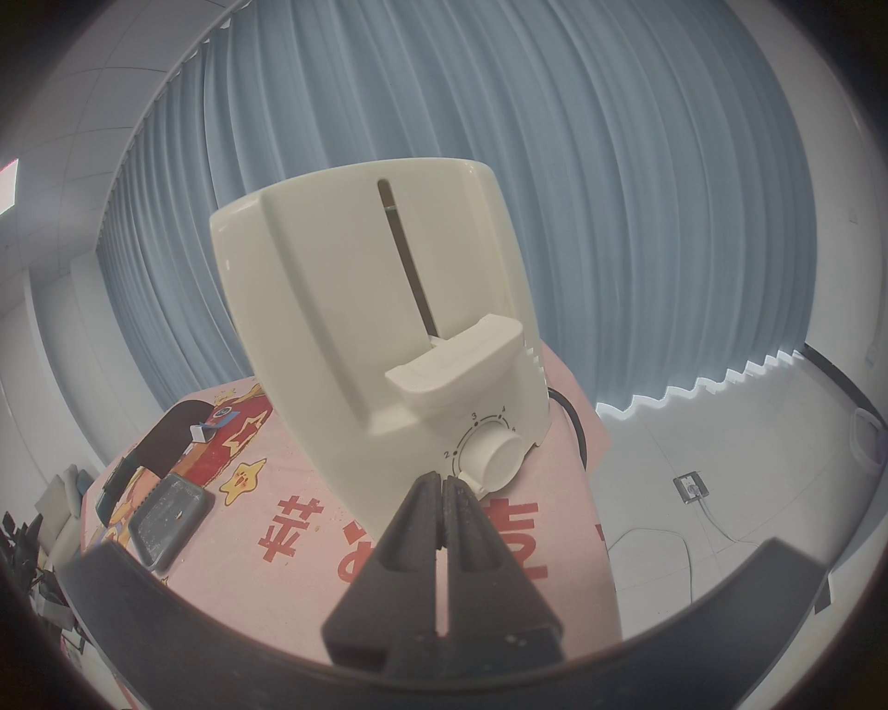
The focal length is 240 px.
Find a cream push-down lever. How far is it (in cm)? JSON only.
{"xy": [456, 363], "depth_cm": 7.3}
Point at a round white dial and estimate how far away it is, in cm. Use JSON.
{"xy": [490, 455], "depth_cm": 8.9}
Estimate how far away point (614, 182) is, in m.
0.583
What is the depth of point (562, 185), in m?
0.625
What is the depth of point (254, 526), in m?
0.126
